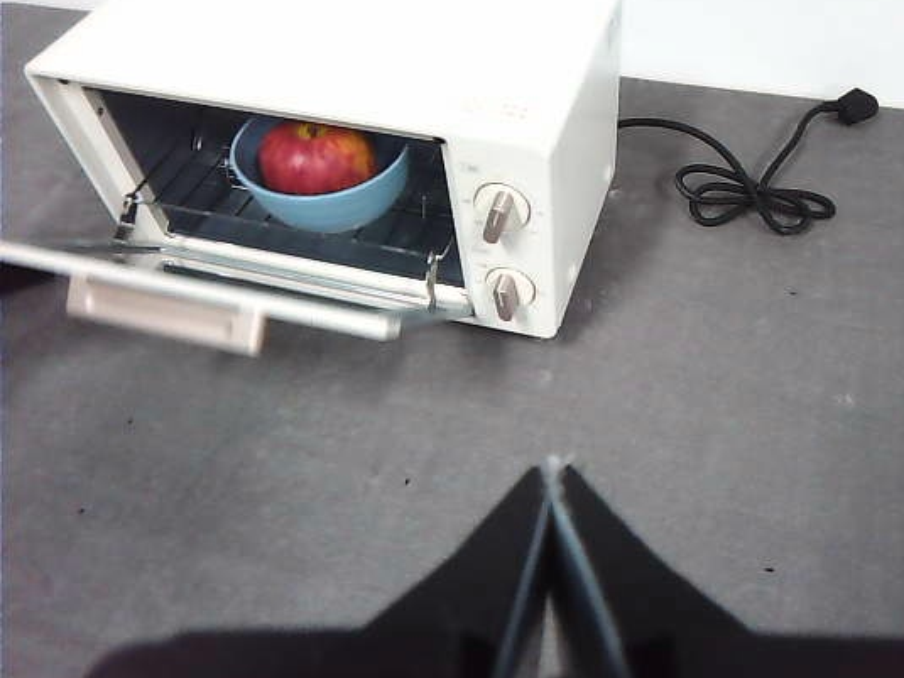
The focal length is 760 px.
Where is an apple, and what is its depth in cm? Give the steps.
Position in the image: (306, 158)
Edge pixels: (259, 157), (374, 157)
Span in pixels = 374 − 259 = 115 px
Real span ≈ 7.5 cm
Depth = focal length × real span ÷ span in pixels = 760 × 7.5 ÷ 115 = 49.6 cm
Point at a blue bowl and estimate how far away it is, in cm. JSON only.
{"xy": [347, 208], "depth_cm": 51.8}
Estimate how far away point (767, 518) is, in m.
0.508
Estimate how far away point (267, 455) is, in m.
0.542
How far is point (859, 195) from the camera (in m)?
0.706
